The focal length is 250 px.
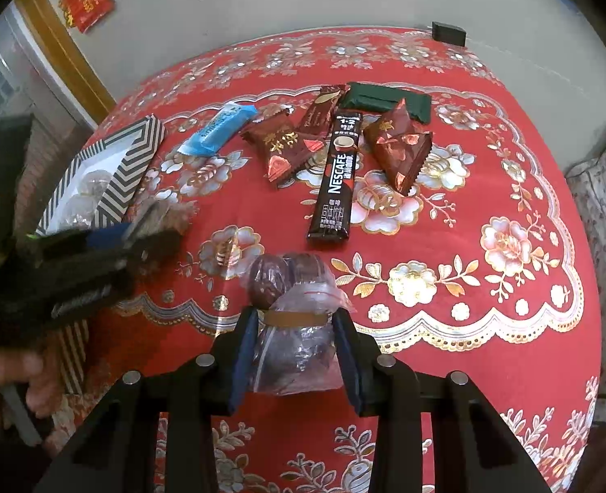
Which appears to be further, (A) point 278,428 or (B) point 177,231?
(B) point 177,231

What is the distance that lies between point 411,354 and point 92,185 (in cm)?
36.5

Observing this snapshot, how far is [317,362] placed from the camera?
0.093m

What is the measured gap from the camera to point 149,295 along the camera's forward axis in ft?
0.558

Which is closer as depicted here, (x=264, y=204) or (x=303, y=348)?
(x=303, y=348)

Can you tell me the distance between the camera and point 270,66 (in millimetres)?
311

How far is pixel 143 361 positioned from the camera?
14.6cm

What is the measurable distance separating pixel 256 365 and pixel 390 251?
0.104m

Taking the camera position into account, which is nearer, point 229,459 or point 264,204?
point 229,459

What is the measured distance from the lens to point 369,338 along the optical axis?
3.56 inches

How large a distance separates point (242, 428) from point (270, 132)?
214 millimetres

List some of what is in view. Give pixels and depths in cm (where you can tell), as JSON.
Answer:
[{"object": "dark green packet", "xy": [386, 100], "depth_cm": 20.9}, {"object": "small black block", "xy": [448, 32]}, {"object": "striped box", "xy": [130, 167], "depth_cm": 21.6}, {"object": "Nescafe stick", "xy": [336, 180], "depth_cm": 17.1}]

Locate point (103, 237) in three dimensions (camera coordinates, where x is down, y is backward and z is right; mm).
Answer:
(-9, -151, -157)

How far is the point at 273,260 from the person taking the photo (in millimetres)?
114

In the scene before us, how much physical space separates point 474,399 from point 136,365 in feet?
0.682

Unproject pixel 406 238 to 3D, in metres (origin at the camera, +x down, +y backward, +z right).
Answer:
(-0.005, -0.153, 0.068)

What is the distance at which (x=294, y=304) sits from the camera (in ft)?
0.332

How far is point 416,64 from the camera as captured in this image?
0.845ft
